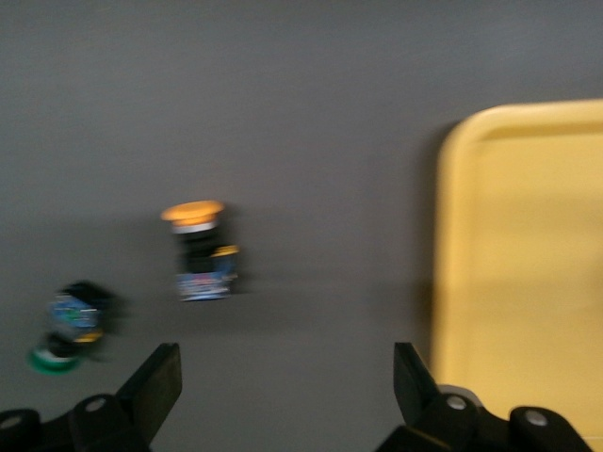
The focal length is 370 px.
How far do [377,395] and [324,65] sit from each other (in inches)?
11.74

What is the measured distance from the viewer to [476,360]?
1.073 ft

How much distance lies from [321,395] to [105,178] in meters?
0.278

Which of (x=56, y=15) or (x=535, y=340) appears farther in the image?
(x=535, y=340)

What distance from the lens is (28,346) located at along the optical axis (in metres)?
0.351

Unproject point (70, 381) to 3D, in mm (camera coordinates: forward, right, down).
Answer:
(360, -233, 154)

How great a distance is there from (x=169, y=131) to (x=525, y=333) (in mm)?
351

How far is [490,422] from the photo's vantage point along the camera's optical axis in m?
0.102

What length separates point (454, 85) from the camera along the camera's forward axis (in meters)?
0.274

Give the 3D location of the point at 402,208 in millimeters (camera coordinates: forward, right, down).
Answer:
(299, 81, -15)

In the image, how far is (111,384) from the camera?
358mm

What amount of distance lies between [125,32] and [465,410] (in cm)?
32.2

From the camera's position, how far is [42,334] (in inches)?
13.67

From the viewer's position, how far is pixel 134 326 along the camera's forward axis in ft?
1.118

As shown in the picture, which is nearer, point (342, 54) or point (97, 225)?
point (342, 54)

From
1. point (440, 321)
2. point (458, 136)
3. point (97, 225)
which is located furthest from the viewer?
point (97, 225)

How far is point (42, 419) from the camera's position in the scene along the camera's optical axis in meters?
0.373

